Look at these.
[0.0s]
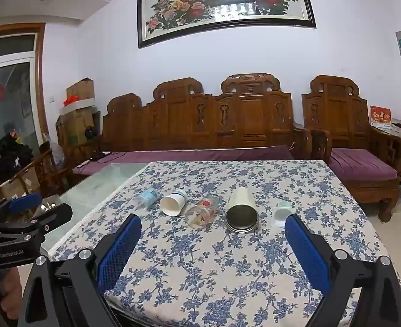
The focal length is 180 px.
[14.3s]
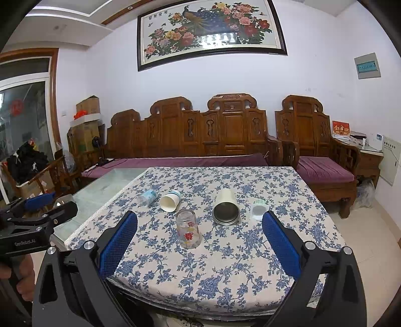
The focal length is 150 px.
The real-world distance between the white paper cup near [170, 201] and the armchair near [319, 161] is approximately 1.37 m.
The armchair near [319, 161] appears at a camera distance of 1.14 m.
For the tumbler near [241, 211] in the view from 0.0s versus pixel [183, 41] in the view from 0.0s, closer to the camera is the tumbler near [241, 211] in the view from 0.0s.
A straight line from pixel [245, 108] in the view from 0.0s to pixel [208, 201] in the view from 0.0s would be 1.20 m long.
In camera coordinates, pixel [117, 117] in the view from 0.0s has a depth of 1.94 m.
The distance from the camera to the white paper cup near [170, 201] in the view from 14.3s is 0.58 m.
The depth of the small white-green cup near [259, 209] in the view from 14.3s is 0.48 m.
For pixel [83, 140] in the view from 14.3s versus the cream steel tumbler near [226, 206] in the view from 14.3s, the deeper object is pixel [83, 140] in the view from 14.3s.
